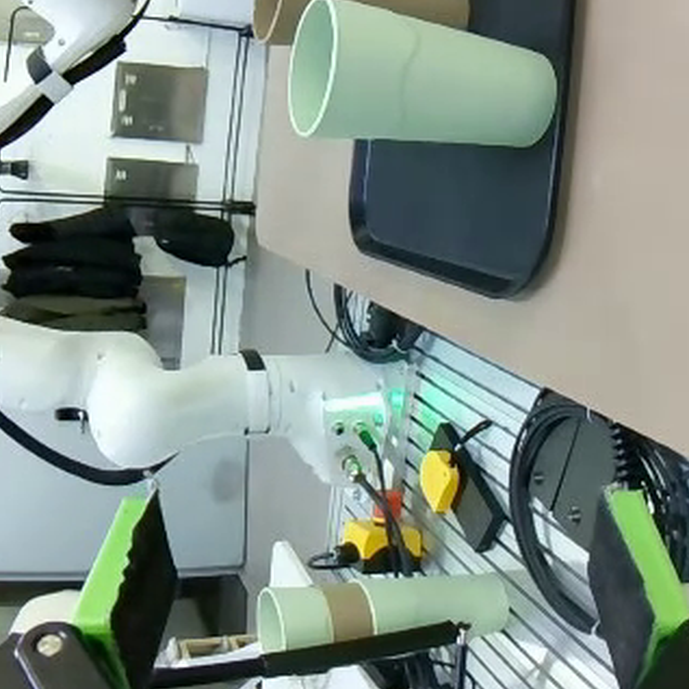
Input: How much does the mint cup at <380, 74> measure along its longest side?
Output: 173 mm
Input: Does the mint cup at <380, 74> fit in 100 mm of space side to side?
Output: yes
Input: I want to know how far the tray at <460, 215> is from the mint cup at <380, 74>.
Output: 198 mm
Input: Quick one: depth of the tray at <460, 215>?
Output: 610 mm
